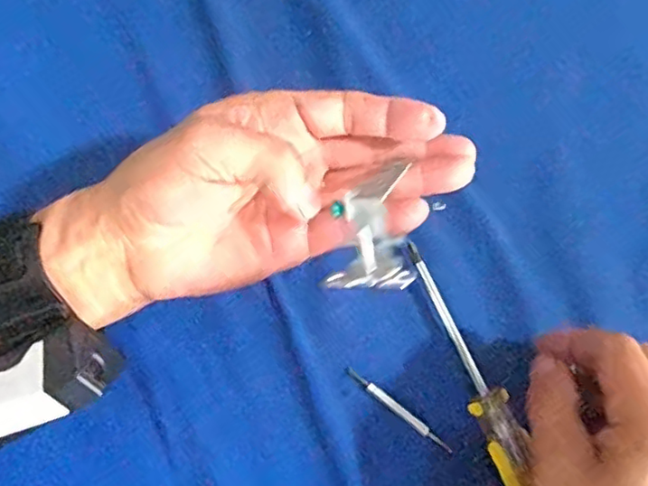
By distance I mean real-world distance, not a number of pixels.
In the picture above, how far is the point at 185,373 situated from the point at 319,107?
0.192m

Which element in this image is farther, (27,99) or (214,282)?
(27,99)

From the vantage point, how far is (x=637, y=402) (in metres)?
0.248

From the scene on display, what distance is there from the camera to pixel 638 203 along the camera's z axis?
382mm

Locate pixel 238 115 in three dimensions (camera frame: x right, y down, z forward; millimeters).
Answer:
(-38, -57, 270)

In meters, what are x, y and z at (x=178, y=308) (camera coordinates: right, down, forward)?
(-0.088, 0.040, 0.370)

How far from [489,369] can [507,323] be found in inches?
1.24

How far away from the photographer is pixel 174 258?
274 mm

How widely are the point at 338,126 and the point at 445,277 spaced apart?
0.132 meters

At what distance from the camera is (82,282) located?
27.7cm

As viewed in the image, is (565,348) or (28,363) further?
(565,348)

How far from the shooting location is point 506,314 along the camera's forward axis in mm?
359

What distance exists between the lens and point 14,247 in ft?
0.873

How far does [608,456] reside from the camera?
0.808 feet

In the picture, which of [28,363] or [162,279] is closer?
[28,363]

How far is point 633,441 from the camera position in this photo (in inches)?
9.53

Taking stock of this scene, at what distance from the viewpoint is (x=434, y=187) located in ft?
0.931

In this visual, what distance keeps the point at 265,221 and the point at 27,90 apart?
359 millimetres

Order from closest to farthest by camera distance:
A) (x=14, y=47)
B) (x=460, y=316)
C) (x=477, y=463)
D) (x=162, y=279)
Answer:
1. (x=162, y=279)
2. (x=477, y=463)
3. (x=460, y=316)
4. (x=14, y=47)

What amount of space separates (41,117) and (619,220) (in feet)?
1.581

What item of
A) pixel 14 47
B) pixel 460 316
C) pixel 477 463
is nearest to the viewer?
pixel 477 463

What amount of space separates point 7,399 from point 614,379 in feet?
0.826

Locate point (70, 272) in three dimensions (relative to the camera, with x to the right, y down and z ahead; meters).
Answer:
(-0.114, 0.013, 0.275)
